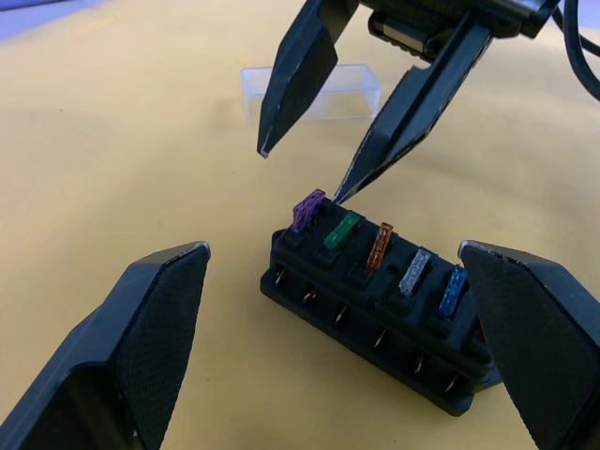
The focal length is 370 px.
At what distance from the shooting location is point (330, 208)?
0.164m

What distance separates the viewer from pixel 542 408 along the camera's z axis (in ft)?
0.223

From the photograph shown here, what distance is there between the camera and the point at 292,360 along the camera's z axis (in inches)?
5.86

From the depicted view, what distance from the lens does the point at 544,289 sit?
0.069 meters

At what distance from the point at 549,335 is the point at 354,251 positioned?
90 millimetres

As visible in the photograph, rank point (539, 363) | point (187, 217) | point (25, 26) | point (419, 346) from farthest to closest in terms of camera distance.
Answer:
1. point (25, 26)
2. point (187, 217)
3. point (419, 346)
4. point (539, 363)

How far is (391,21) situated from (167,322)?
0.489 feet

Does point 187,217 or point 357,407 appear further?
point 187,217

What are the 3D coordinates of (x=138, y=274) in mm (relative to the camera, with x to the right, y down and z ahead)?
(-32, 11, 73)

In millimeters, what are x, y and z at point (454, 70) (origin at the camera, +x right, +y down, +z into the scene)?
(54, -51, 125)

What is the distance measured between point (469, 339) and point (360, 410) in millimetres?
48

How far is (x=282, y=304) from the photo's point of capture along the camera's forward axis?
163mm

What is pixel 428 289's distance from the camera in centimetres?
14.2

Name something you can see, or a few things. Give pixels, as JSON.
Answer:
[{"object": "clear cover", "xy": [343, 94]}]

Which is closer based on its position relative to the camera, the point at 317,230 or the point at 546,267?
the point at 546,267

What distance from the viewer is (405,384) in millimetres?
144

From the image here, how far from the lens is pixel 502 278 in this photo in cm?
8.3

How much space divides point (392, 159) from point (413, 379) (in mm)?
84
